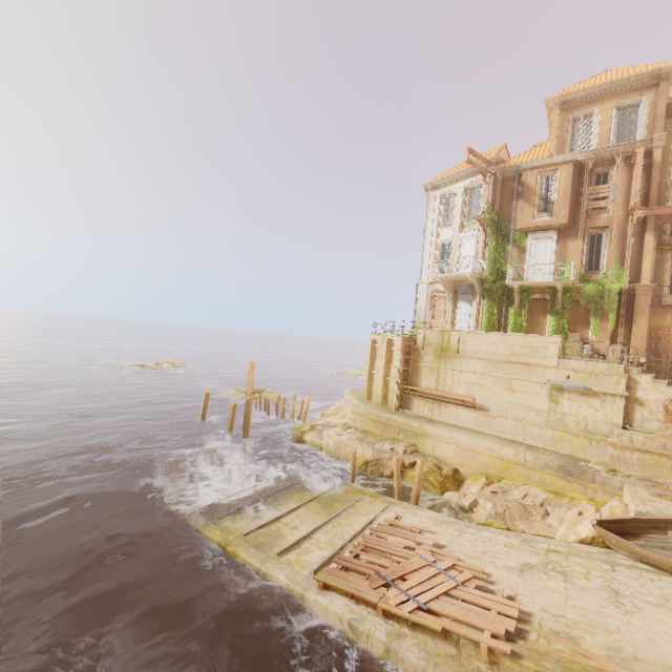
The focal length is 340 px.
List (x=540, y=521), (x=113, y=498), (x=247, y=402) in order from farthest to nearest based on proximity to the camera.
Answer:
(x=247, y=402)
(x=113, y=498)
(x=540, y=521)

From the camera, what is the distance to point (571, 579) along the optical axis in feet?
31.6

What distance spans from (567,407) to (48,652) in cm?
2050

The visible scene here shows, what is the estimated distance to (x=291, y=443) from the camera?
76.0 feet

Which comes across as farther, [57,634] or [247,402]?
[247,402]

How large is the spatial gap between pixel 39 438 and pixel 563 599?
1130 inches

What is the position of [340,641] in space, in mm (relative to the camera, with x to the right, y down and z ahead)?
(123, 7943, 8750)

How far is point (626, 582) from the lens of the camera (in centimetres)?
934

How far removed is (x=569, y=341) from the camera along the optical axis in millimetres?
20438

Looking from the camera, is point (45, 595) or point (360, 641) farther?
point (45, 595)

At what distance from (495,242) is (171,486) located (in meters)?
24.7

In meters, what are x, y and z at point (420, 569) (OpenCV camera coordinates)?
(2.55, 7.05, 10.13)

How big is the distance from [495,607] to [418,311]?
22170 millimetres

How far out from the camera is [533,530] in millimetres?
13125

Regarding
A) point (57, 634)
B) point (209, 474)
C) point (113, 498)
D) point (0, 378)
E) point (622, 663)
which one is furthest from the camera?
point (0, 378)

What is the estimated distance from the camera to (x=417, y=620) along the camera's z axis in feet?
26.7

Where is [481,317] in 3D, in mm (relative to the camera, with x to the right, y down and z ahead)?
(10320, -1304, 23844)

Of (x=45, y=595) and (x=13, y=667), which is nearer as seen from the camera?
(x=13, y=667)

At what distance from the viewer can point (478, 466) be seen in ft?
55.9

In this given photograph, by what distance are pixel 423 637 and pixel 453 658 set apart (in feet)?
2.44

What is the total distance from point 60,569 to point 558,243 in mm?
29234

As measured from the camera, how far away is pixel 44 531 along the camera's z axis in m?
12.9

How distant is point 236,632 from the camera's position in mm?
9219
